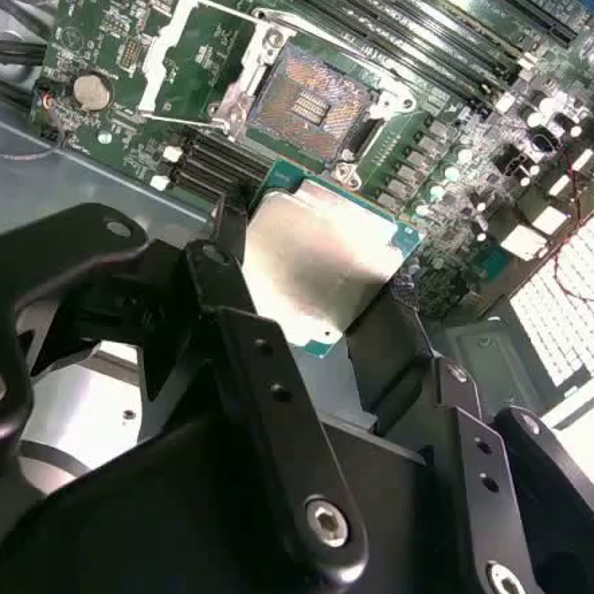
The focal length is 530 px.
To grasp the coin battery, what opening width is needed? Reply in plain English.
Answer: Close to 0.022 metres.
Tell me the distance between the coin battery at column 92, row 92 and the cpu at column 320, row 274. Reply in plain English.
Answer: My estimate is 0.214 metres.
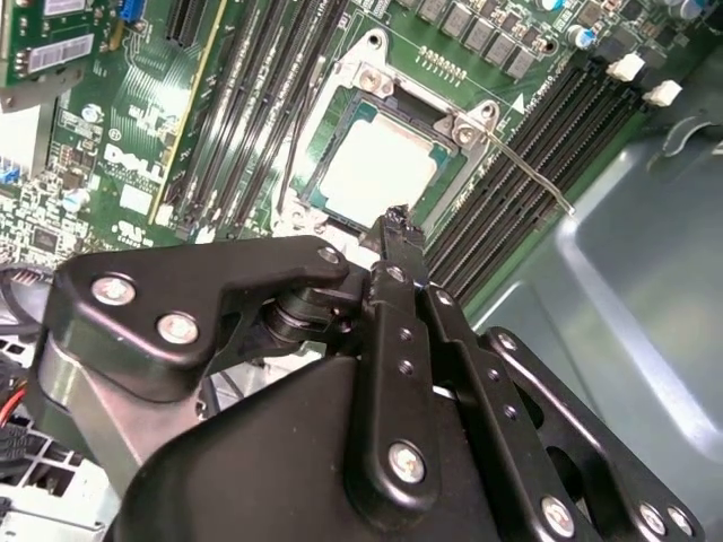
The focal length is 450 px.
To grasp the cpu, what opening width is needed? Reply in plain English.
Answer: Close to 0.042 metres.
